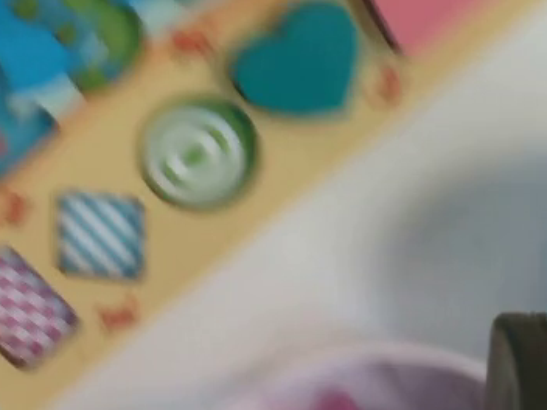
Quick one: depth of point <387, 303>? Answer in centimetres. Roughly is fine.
about 27 centimetres
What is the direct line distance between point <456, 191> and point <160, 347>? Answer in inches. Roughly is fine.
about 4 inches
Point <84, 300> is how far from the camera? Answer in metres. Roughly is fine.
about 0.26 metres
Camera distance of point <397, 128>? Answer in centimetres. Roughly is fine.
about 26 centimetres
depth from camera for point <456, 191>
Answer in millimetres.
about 269 millimetres
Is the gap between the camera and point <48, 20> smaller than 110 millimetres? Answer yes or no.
no
